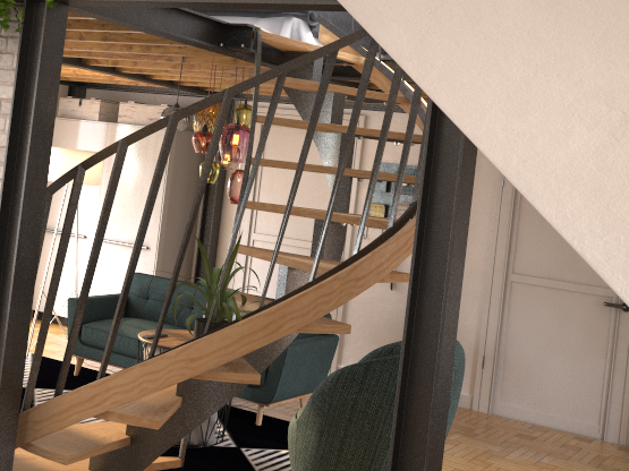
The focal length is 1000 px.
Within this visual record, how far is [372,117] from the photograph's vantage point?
8.74 meters

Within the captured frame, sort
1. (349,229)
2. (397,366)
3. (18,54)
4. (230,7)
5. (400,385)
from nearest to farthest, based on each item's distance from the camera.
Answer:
(400,385) < (230,7) < (18,54) < (397,366) < (349,229)

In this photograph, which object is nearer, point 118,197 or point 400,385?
point 400,385

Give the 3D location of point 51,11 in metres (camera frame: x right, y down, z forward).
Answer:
(-1.11, -0.95, 4.16)

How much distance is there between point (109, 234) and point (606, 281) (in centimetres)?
843

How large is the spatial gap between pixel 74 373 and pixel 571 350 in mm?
3845

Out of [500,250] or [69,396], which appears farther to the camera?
[500,250]

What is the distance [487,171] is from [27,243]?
4.82m

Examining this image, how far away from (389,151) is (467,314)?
5.01 ft

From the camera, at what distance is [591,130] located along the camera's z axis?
4.27 feet

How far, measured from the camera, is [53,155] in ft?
26.4

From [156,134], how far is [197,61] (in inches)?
107

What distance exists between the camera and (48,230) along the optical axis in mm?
9731

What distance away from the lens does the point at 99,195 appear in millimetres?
9470

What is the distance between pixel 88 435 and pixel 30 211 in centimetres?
114

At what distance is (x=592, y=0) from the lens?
130cm

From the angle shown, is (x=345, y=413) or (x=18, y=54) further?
(x=345, y=413)

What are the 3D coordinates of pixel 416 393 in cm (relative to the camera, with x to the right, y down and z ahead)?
(34, 52, 340)

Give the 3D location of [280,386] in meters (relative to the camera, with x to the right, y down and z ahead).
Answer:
(-0.23, 1.01, 6.86)

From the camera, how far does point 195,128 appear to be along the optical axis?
6564mm

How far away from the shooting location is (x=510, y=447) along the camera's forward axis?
7230mm

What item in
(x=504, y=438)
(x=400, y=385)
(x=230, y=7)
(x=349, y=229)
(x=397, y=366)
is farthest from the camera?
(x=349, y=229)

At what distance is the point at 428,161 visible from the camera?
3344 millimetres
